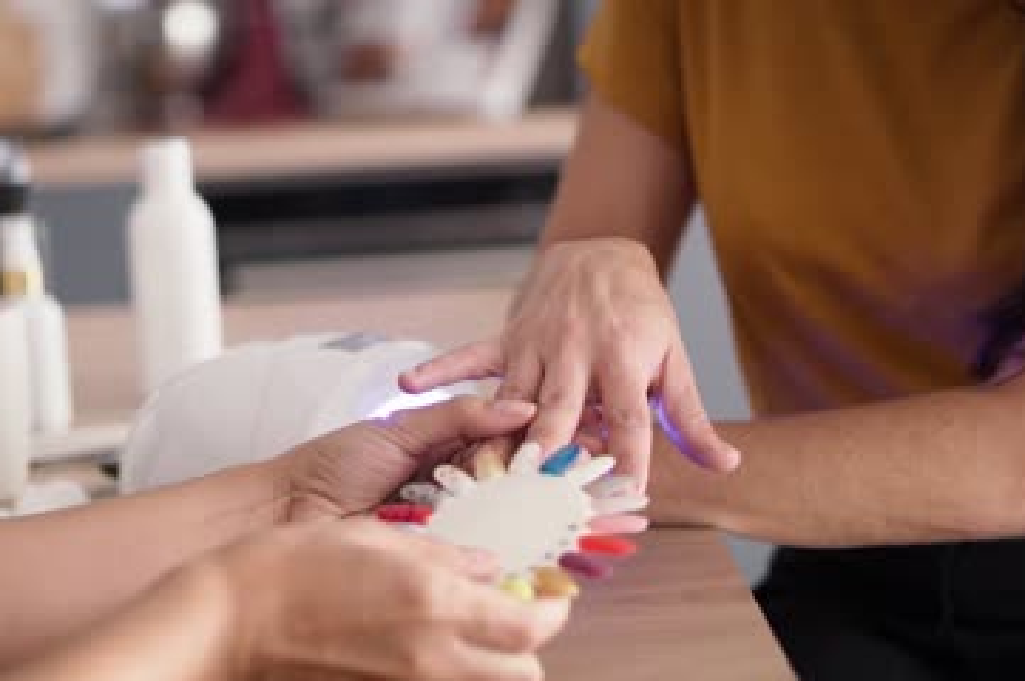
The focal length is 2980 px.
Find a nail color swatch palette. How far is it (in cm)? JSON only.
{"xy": [532, 515], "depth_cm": 137.5}
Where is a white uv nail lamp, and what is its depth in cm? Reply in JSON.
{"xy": [268, 404], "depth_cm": 157.2}
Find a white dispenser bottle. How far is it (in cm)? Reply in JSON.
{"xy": [171, 268], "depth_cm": 186.1}
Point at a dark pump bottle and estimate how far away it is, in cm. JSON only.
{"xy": [4, 202], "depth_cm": 188.2}
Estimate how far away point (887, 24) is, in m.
1.784
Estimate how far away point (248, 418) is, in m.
1.573
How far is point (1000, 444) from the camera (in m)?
1.575
